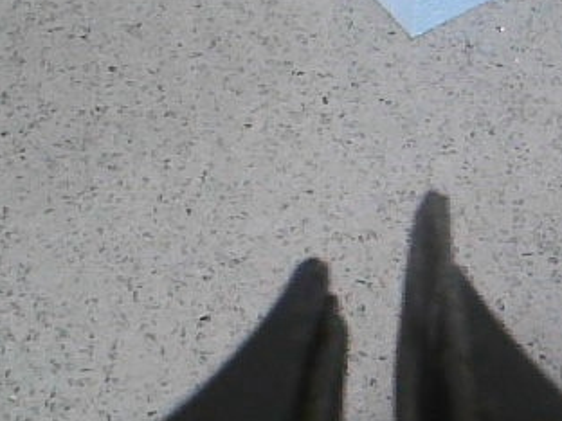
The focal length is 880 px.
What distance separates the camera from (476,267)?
1.045 ft

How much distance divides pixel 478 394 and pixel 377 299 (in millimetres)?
233

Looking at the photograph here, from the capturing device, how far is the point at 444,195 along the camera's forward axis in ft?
1.099

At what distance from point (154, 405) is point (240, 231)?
68mm

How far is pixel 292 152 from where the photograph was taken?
34.9 cm

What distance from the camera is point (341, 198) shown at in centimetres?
33.7

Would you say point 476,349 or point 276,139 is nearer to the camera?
point 476,349

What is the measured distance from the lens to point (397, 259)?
12.70 inches

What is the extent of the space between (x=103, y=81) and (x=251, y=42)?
0.063 metres

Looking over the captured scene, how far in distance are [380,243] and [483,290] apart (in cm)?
4.1

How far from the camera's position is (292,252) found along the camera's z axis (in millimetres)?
327

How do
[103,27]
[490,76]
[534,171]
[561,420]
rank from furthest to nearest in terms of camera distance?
[103,27], [490,76], [534,171], [561,420]

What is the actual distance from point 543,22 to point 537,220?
10.2 centimetres

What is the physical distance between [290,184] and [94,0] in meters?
0.131

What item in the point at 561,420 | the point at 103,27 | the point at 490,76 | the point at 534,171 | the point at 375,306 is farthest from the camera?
the point at 103,27

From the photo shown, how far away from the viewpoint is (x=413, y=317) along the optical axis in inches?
4.45

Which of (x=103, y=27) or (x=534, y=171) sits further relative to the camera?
(x=103, y=27)

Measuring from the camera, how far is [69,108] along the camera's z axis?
14.42 inches

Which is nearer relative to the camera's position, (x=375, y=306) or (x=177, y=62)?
(x=375, y=306)

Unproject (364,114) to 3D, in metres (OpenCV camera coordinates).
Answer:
(0.034, -0.039, 0.356)

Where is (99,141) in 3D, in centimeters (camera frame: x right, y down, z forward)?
(-7.0, -2.8, 35.7)

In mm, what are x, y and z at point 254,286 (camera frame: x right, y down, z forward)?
(-9, 27, 321)

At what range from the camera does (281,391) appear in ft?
0.282
